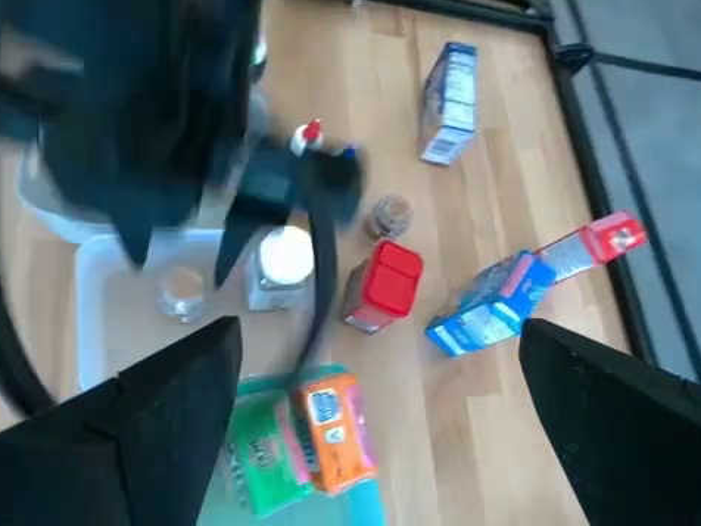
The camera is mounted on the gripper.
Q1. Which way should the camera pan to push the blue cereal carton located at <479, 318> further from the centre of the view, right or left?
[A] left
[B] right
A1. [A] left

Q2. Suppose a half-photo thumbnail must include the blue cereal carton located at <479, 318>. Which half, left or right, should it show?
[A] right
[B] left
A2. [A] right

